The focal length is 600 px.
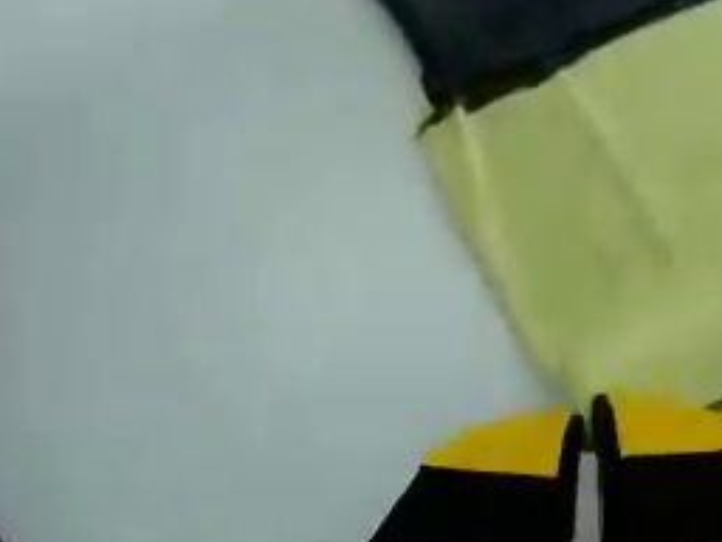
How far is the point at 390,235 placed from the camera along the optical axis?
0.846 feet

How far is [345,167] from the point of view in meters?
0.272

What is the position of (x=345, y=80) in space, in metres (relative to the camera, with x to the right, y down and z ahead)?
(-0.010, -0.092, 0.286)

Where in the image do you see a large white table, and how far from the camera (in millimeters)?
[173,162], 297 millimeters

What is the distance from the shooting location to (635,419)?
0.313 ft

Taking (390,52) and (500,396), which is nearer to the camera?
(500,396)

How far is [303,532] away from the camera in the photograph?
0.235 m

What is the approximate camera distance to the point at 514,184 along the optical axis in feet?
0.817

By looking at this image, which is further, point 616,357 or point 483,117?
point 483,117

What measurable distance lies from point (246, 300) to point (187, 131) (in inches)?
3.82

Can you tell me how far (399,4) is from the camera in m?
0.280

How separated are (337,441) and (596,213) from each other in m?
0.145

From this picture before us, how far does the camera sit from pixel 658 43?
24.9 cm

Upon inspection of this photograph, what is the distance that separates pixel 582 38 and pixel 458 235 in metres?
0.116

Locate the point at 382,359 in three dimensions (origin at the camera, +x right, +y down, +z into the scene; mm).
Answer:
(7, 36, 245)

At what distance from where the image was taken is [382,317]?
0.250 meters

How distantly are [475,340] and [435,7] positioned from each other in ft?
0.533

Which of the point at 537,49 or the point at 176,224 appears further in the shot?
the point at 176,224
